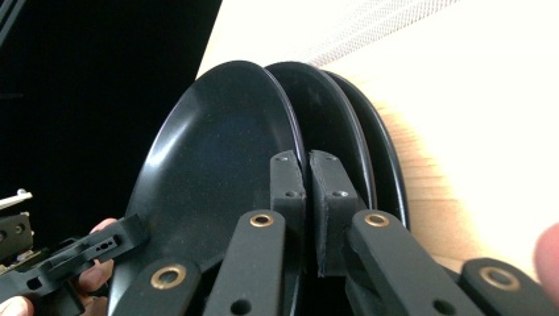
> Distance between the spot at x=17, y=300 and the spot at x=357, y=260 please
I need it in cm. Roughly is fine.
23 cm
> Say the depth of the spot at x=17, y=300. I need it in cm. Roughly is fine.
19 cm
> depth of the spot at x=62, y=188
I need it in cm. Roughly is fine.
100 cm
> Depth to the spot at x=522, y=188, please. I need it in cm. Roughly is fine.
9 cm
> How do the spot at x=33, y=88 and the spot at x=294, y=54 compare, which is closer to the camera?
the spot at x=294, y=54
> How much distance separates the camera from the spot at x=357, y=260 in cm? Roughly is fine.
7 cm
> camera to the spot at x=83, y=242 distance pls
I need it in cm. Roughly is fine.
21 cm
